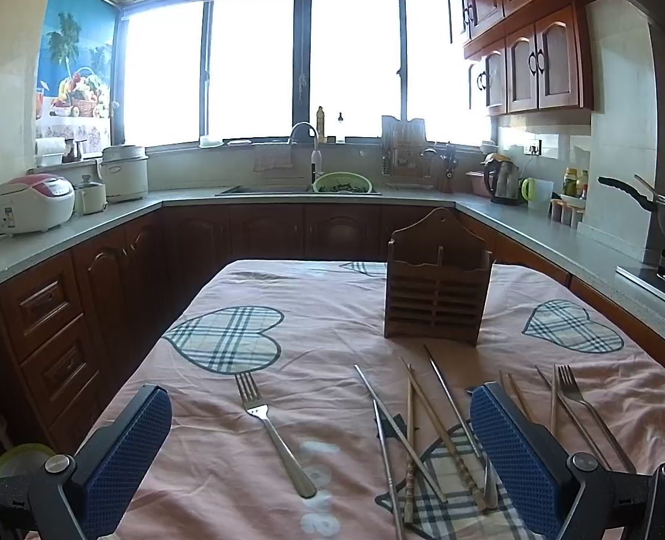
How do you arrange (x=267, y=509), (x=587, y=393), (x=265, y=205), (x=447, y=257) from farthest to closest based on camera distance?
1. (x=265, y=205)
2. (x=447, y=257)
3. (x=587, y=393)
4. (x=267, y=509)

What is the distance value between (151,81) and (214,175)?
0.873 meters

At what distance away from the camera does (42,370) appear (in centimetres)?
78.4

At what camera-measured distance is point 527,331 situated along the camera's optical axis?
547mm

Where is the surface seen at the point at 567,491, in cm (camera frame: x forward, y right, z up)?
(5.6, 5.2, -4.7)

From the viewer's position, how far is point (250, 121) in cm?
220.3

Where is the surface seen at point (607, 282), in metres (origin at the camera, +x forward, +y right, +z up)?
(0.631, 0.600, -0.020)

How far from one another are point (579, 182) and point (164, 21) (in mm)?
2685

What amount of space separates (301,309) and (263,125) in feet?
6.316

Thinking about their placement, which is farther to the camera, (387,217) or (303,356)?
(387,217)

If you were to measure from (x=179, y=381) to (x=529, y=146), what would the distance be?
89.36 inches

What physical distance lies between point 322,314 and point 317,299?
65 mm

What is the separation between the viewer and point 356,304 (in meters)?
0.651

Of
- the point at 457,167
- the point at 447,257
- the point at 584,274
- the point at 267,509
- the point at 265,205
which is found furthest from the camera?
the point at 457,167

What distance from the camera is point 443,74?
86.03 inches

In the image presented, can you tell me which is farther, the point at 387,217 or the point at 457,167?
the point at 457,167

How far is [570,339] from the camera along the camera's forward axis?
1.682 ft

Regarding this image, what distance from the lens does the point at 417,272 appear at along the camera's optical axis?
1.679 feet

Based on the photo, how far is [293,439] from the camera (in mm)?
334

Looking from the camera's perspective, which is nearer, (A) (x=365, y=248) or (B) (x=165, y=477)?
(B) (x=165, y=477)

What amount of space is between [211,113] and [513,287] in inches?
84.61

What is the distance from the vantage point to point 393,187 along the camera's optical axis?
2.097 m

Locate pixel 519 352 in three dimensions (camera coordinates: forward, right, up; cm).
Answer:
(48.9, 28.3, -12.1)
